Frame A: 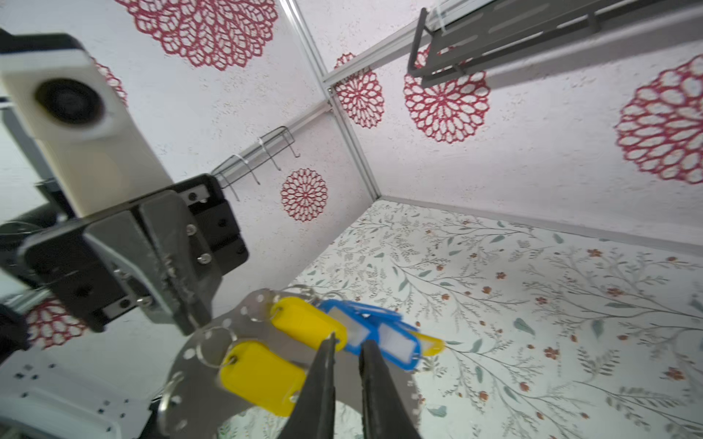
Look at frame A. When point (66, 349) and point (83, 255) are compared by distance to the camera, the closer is point (83, 255).
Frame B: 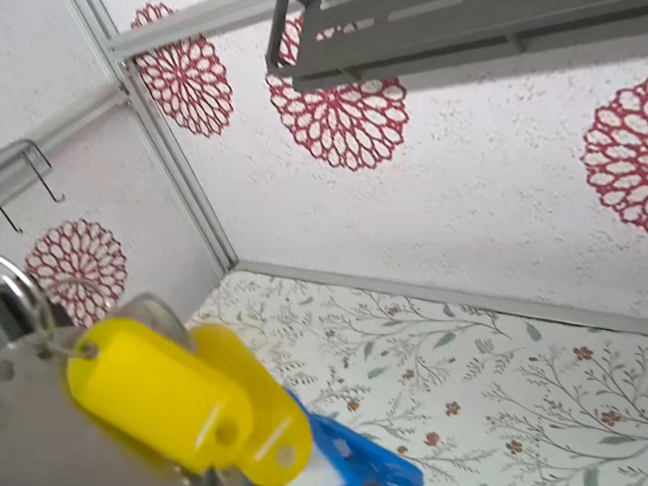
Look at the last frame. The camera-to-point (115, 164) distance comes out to 858 mm.
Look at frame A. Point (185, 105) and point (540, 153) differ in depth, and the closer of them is point (540, 153).
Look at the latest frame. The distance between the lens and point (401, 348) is 684 mm.
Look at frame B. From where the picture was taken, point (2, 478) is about 108 mm away.
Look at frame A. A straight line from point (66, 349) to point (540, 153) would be 1101 mm long.
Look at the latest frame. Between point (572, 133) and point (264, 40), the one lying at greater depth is point (264, 40).
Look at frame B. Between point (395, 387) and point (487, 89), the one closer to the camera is point (487, 89).
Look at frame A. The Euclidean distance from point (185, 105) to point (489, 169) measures 759 mm.
